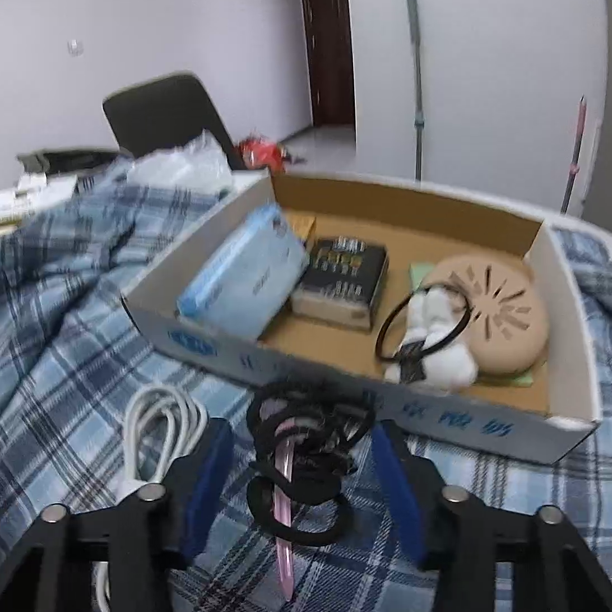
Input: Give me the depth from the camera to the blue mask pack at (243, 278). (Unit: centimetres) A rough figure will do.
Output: ~17 centimetres
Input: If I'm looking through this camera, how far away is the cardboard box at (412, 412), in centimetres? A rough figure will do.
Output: ~13 centimetres
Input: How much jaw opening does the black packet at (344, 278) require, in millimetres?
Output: ~46 millimetres
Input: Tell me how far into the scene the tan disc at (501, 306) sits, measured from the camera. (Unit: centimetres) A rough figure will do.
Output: ~17 centimetres
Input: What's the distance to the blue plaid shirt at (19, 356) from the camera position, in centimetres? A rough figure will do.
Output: ~19 centimetres
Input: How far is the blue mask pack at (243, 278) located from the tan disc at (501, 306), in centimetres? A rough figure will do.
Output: ~14 centimetres
